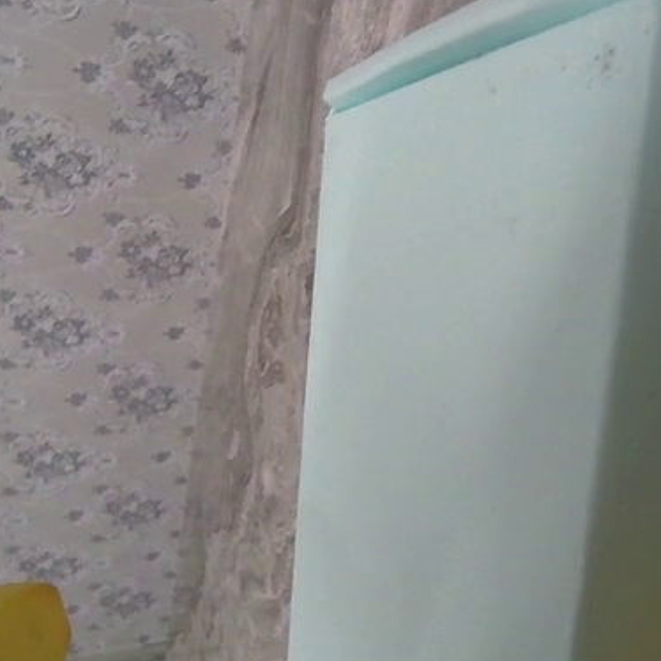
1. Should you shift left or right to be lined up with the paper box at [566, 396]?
Right!
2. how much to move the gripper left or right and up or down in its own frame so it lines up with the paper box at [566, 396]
Right: 1.9 cm, up: 3.1 cm
